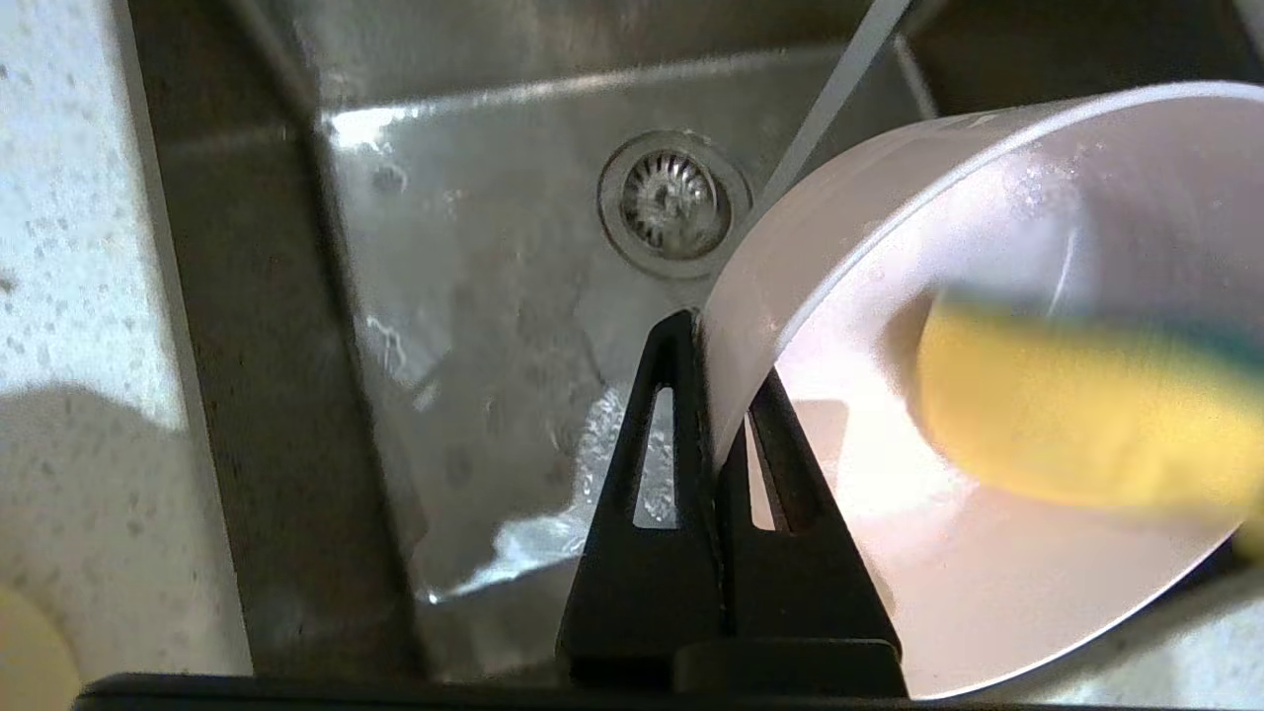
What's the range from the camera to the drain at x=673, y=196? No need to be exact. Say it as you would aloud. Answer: Eighteen inches
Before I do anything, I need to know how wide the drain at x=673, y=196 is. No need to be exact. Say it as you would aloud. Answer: Four inches
